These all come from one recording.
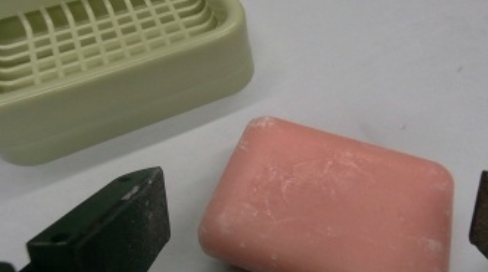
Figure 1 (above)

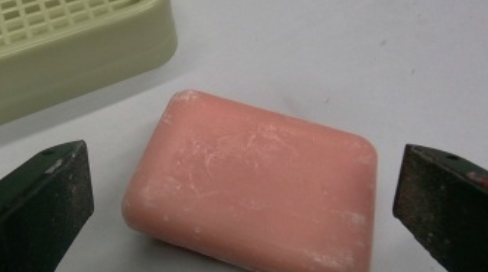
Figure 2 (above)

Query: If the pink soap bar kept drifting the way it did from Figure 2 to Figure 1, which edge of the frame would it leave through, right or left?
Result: right
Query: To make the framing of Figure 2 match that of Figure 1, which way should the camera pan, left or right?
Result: left
